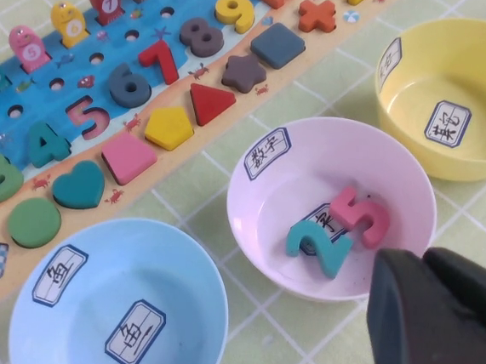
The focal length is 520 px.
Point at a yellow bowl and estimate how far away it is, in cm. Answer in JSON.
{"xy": [398, 105], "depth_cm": 39.0}
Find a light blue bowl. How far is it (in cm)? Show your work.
Pixel: (194, 267)
Opposite edges: (19, 297), (225, 297)
Size in the image = 225 - 19 = 206 px
True size ≈ 11.6 cm
Distance = focal length · true size / size in the image = 520 · 11.6 / 206 = 29.3 cm
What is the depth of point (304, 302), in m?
0.322
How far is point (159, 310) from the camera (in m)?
0.325
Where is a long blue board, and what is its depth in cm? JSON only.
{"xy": [37, 97], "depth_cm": 41.9}
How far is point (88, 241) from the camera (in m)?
0.315
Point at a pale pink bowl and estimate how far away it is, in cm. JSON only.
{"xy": [271, 223], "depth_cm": 34.9}
